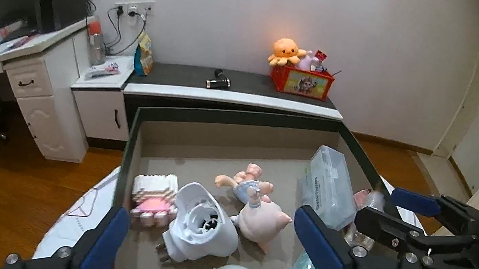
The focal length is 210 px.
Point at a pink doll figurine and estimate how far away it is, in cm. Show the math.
Position in the image: (261, 219)
Opposite edges: (244, 236), (272, 201)
Size in the image = sqrt((272 - 244)^2 + (236 - 201)^2) = 45 px
Real size: about 3.8 cm
Distance from the camera = focal length * real size / size in the image = 210 * 3.8 / 45 = 17.7 cm
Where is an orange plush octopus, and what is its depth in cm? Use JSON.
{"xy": [286, 49], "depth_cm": 98.0}
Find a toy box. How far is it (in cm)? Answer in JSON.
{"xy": [309, 83], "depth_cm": 105.5}
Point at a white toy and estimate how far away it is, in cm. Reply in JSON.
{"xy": [202, 230], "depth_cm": 15.1}
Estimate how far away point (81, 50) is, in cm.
91.4
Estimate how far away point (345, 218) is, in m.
0.149
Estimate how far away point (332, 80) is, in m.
1.017
